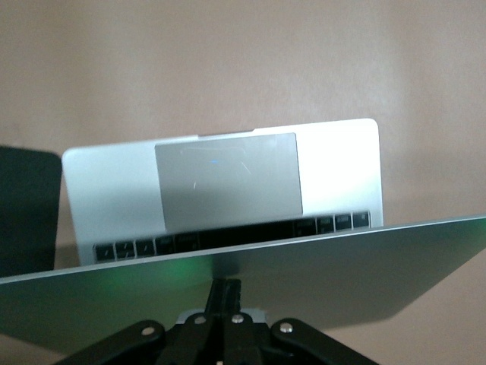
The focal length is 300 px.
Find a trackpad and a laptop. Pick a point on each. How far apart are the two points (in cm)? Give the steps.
Trackpad: pixel (230, 182), depth ≈ 28.5 cm
Laptop: pixel (191, 193), depth ≈ 28.2 cm
Difference across the image ≈ 3.9 cm
Depth difference = 28.5 − 28.2 = 0.3 cm
Total distance = √(difference across the image² + depth difference²) = √(3.9² + 0.3²) = 3.9 cm
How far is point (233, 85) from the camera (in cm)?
28.3
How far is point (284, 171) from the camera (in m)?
0.29
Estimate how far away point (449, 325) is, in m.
0.33
